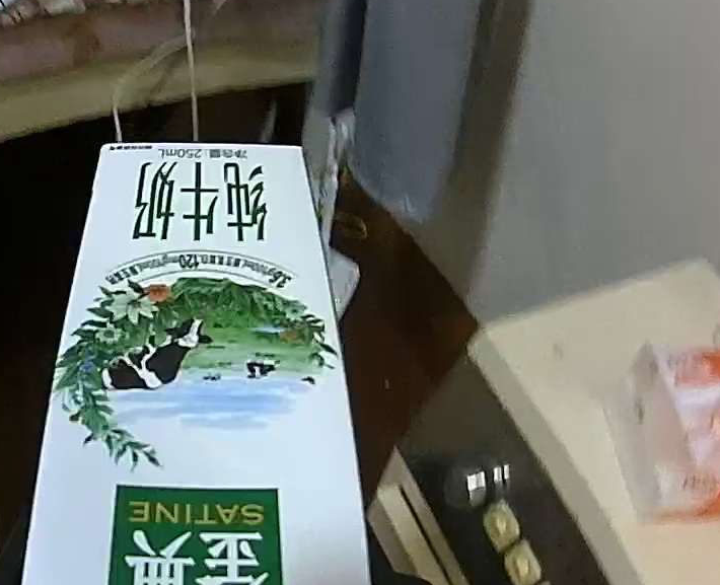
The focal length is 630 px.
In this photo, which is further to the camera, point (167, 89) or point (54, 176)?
point (54, 176)

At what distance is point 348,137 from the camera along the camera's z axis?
1202 mm

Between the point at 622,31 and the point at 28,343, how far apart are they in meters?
0.969

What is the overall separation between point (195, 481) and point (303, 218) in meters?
0.064

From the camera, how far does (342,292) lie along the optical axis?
1.060 metres

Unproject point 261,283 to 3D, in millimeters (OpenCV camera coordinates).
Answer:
(-19, -2, 118)

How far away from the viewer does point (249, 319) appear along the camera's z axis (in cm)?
11.1

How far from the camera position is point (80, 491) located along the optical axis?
0.270 ft

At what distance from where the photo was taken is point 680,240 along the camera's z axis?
61.1cm

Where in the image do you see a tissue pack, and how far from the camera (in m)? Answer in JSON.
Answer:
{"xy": [711, 434], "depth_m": 0.314}

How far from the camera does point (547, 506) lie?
1.239 feet

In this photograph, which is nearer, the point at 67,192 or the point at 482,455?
the point at 482,455

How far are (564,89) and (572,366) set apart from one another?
420 millimetres

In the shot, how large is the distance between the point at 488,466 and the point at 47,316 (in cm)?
82.8

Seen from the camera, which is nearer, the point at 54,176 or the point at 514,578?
the point at 514,578

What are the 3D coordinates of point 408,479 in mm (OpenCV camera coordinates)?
(44, 150, 498)

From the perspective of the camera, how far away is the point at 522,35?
28.95 inches

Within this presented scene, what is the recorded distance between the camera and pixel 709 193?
1.842ft
